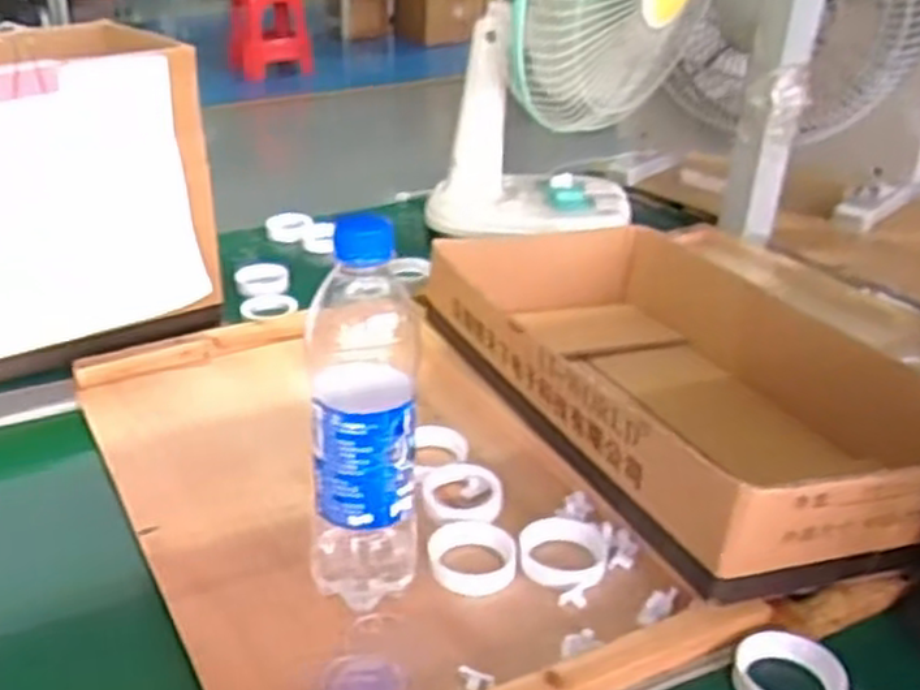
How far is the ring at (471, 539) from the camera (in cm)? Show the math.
Opposite edges: (427, 558), (517, 558)
Physical span ≈ 5.6 cm
Span in pixels = 517 - 427 = 90 px
Focal length ≈ 960 px
Distance from the camera = focal length * physical span / span in pixels = 960 * 5.6 / 90 = 59.7 cm
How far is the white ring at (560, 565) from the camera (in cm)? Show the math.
Opposite edges: (519, 552), (608, 552)
Physical span ≈ 5.6 cm
Span in pixels = 608 - 519 = 89 px
Distance from the camera = focal length * physical span / span in pixels = 960 * 5.6 / 89 = 60.4 cm
